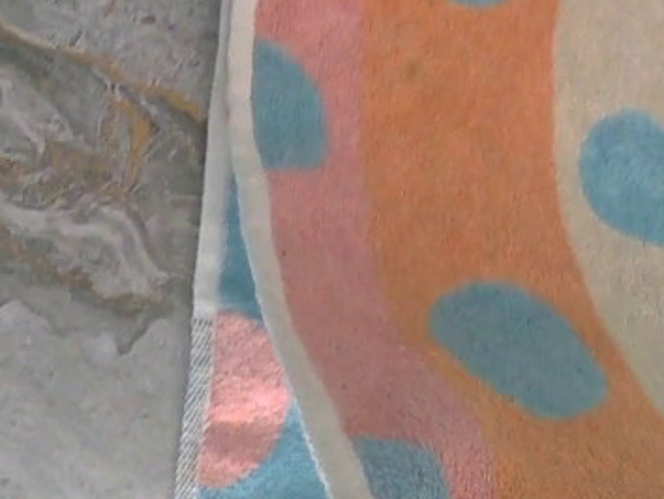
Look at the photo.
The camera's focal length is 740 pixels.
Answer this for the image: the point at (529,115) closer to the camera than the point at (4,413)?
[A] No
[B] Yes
A
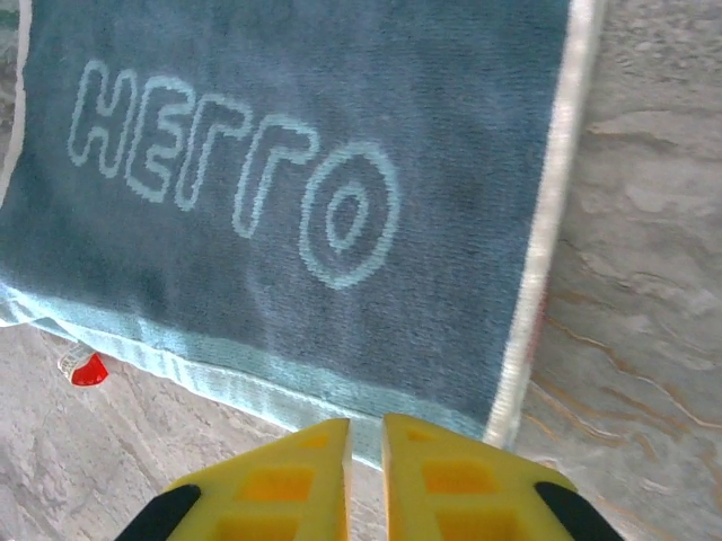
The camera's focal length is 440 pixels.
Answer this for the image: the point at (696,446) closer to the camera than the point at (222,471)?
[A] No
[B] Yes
A
